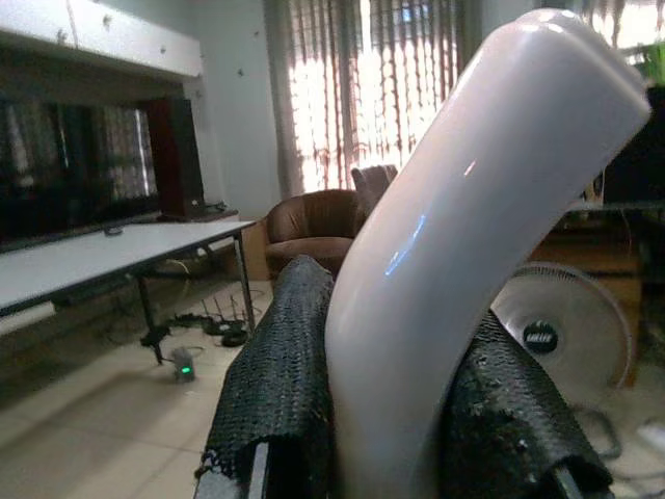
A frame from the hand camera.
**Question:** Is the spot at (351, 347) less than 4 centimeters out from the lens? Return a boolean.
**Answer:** false

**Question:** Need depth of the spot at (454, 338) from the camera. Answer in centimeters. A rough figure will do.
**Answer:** Maybe 6 centimeters.

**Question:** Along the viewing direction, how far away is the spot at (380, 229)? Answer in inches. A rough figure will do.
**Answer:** I'd estimate 3 inches.

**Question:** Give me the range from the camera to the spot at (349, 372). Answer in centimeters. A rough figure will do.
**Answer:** About 7 centimeters from the camera.

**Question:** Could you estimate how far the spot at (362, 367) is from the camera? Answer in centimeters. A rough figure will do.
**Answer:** Approximately 6 centimeters.

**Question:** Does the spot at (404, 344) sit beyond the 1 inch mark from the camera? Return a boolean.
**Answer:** true

